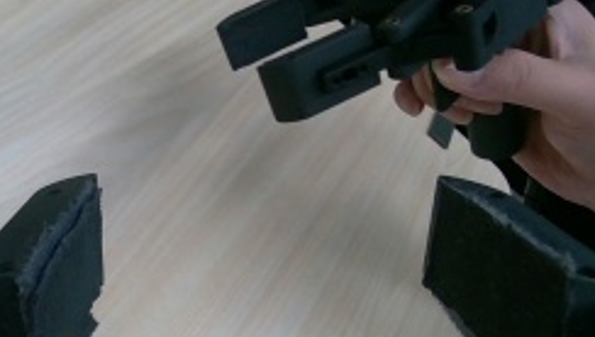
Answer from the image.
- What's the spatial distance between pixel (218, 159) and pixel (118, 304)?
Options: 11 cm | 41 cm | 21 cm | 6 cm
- 11 cm
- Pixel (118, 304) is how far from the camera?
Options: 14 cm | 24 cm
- 24 cm
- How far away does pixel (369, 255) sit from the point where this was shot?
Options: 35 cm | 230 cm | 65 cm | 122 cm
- 35 cm
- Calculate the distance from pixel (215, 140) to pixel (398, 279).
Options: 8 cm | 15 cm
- 15 cm
